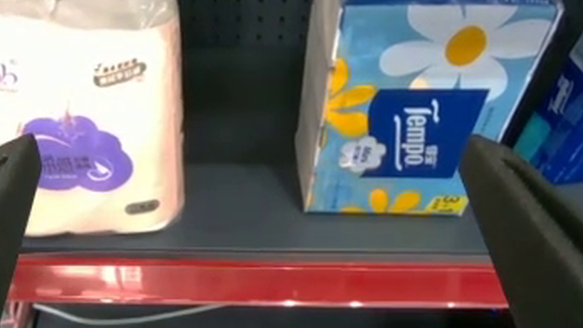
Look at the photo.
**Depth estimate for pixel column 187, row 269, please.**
About 42 cm.

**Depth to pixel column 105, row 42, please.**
About 32 cm.

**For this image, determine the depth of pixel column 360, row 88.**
About 36 cm.

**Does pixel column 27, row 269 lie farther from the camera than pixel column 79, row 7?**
Yep.

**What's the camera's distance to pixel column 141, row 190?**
About 39 cm.

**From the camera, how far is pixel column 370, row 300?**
About 44 cm.

